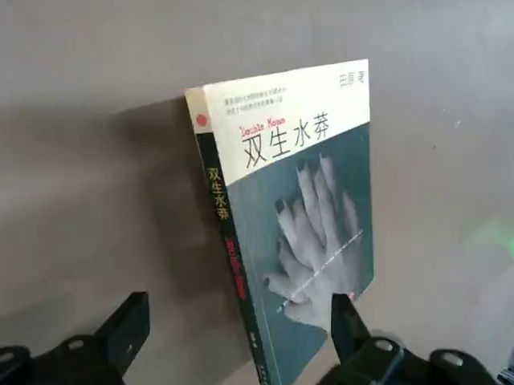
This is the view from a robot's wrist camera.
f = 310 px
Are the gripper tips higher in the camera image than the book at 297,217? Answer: No.
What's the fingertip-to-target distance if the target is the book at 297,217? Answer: Approx. 73 mm.
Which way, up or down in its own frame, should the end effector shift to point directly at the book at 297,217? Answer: Up.
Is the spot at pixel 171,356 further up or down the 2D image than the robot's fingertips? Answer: Down.
